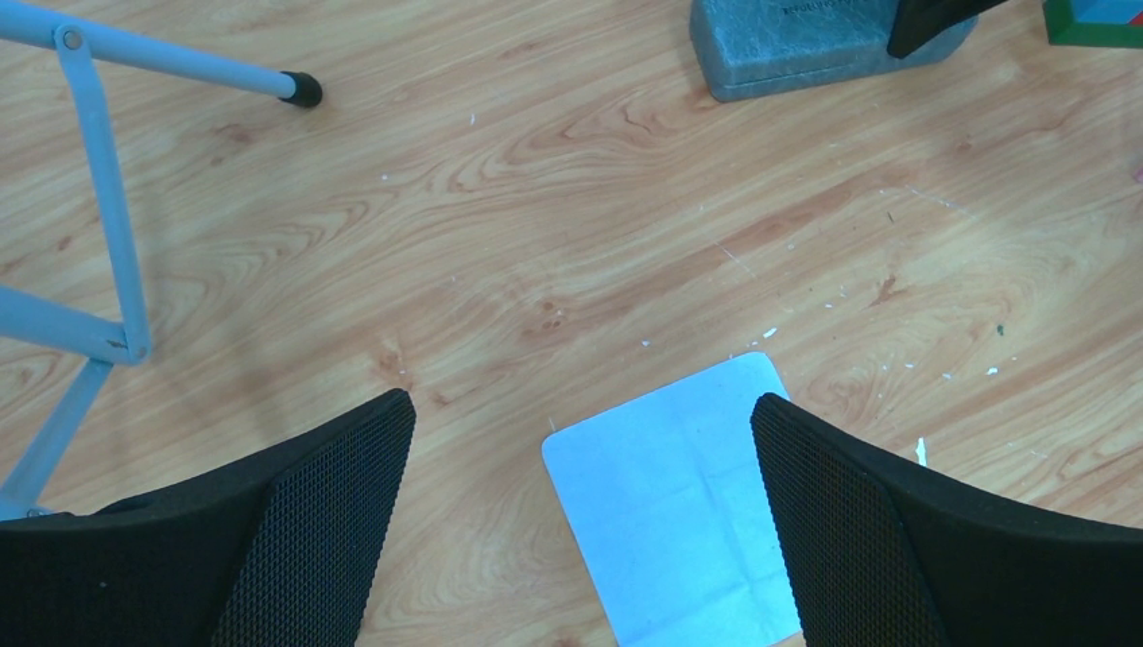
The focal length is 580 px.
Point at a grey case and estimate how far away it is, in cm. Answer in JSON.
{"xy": [775, 46], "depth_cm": 33.2}
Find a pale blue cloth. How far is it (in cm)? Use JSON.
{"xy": [653, 465], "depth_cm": 30.8}
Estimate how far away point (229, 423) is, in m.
0.311
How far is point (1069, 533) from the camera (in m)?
0.060
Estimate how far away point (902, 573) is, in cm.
7.9
